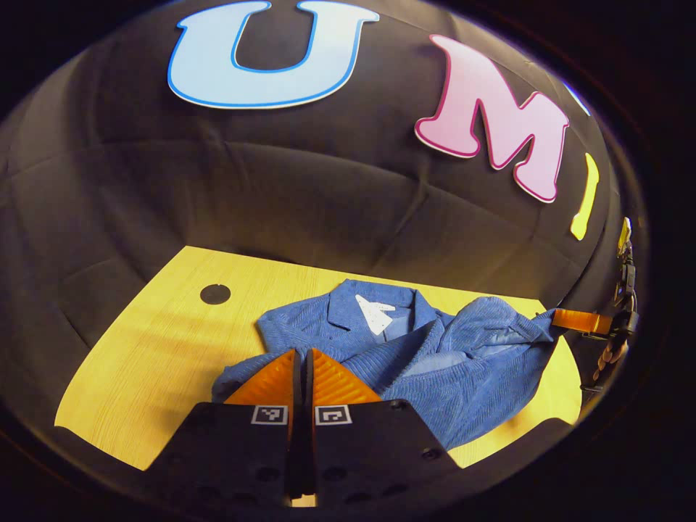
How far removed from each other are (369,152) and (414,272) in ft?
0.997

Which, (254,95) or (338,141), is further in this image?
(338,141)

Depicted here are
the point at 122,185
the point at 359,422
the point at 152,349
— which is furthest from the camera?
the point at 122,185

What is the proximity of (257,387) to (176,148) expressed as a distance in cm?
41.0

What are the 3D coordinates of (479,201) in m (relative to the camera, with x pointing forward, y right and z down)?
(0.379, 0.256, -0.125)

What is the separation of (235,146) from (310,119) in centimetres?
12.5

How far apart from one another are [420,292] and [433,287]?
9.6 cm

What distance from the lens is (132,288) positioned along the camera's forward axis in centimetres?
44.3

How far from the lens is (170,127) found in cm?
23.2

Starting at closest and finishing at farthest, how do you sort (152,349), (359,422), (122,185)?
(359,422)
(152,349)
(122,185)

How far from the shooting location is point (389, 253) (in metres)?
0.466

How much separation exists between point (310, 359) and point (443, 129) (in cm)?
38.5

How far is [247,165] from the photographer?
0.314m

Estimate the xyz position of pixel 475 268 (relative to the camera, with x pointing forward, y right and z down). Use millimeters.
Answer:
(499, 309, 19)

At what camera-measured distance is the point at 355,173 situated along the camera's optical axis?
344mm

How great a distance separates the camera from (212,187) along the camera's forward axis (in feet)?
1.094

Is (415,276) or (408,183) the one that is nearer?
(408,183)

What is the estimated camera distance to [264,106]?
0.240 metres

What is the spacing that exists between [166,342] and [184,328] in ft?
0.130

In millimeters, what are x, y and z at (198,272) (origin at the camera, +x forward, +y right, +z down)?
(383, -289, 24)

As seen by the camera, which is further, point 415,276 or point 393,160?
point 415,276

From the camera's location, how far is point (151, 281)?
319 millimetres

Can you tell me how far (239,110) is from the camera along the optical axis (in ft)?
0.791
